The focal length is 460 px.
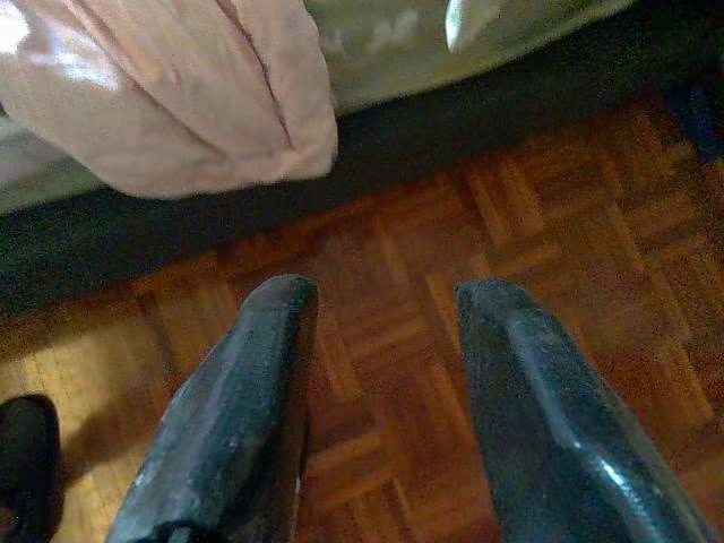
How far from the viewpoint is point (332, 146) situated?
42.0 cm

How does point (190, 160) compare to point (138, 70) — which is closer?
point (138, 70)

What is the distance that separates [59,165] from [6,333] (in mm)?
415

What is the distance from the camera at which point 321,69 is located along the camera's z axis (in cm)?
35.0

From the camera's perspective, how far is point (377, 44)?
383 mm

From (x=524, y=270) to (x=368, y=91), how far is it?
429mm

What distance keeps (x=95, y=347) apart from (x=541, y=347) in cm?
71.7

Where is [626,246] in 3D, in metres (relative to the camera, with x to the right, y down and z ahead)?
(0.453, -0.036, 0.755)

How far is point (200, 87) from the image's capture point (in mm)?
296

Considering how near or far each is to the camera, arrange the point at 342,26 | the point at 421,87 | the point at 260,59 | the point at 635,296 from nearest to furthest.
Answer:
the point at 260,59 → the point at 342,26 → the point at 421,87 → the point at 635,296

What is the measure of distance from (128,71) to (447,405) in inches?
23.44

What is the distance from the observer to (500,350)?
2.88 inches

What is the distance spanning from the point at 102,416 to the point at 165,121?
50.7cm

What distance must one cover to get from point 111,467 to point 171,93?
1.840 feet

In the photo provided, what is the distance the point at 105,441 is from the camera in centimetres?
62.7

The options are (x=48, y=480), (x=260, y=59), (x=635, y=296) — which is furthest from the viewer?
(x=635, y=296)

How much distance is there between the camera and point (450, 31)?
1.062 feet

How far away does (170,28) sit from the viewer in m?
0.269

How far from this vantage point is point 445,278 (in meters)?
0.718

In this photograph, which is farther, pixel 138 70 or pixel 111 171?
pixel 111 171

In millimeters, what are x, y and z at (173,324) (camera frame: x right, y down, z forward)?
(-276, 85, 667)

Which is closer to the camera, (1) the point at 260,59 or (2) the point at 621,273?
(1) the point at 260,59

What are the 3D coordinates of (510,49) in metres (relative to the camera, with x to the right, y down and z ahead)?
(0.151, -0.217, 0.444)
